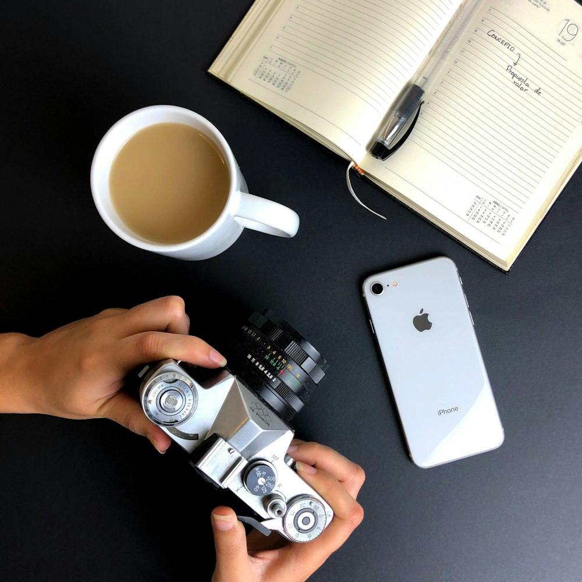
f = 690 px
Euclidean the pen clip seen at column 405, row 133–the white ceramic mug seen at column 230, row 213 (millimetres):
132
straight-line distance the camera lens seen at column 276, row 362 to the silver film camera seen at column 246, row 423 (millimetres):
48
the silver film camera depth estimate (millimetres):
366
